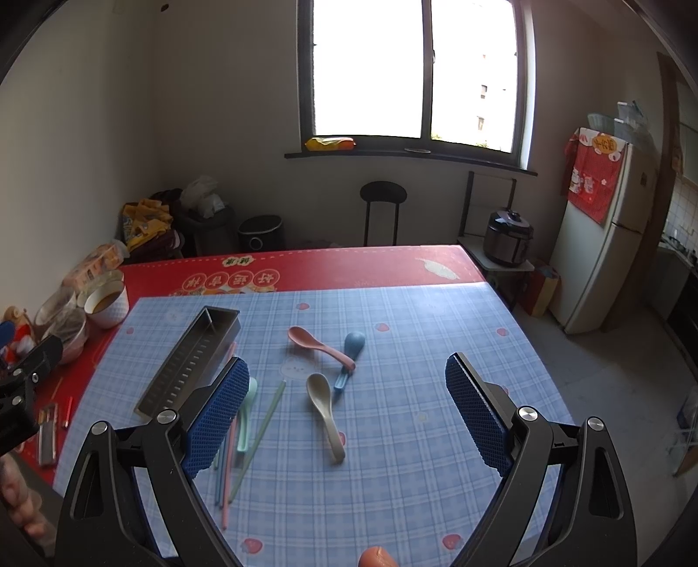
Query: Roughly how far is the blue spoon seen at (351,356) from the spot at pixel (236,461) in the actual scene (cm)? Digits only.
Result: 26.8
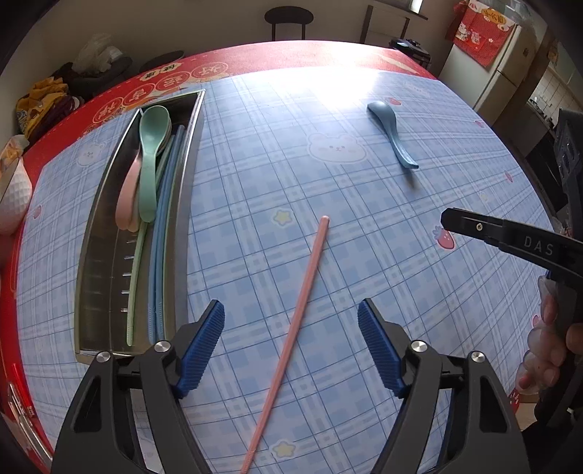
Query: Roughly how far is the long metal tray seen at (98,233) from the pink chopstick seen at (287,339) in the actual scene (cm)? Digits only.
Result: 18.1
